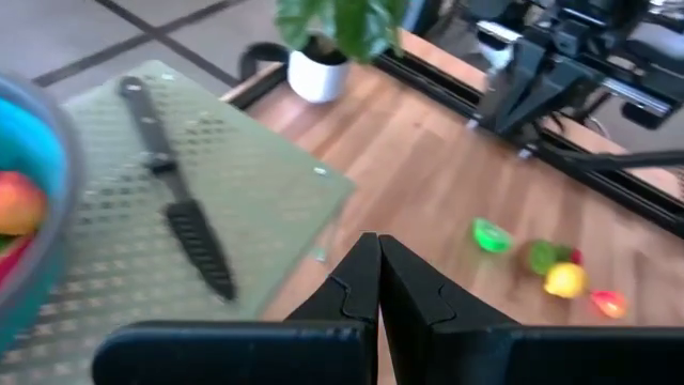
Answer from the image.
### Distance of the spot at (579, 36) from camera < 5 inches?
No

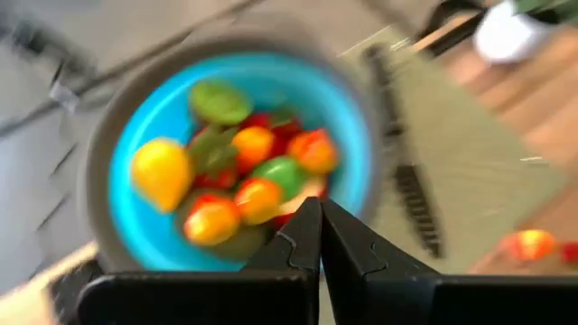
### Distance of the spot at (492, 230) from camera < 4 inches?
No

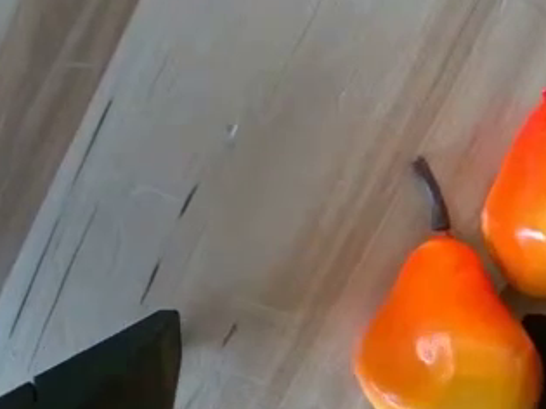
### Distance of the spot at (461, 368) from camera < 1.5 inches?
No

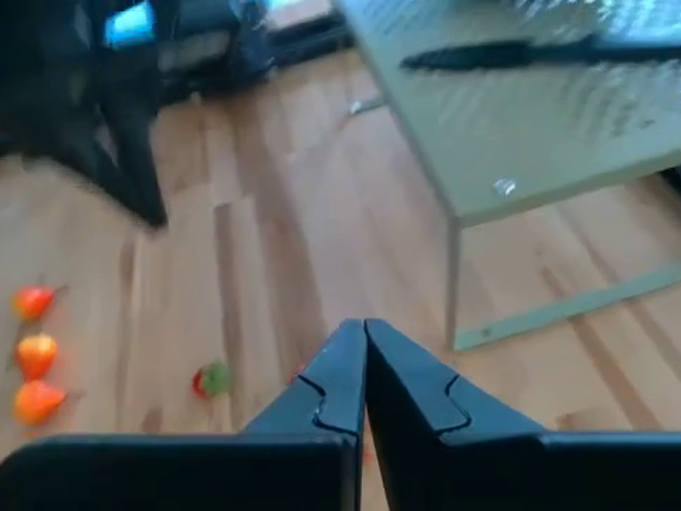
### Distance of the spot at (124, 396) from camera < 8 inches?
No

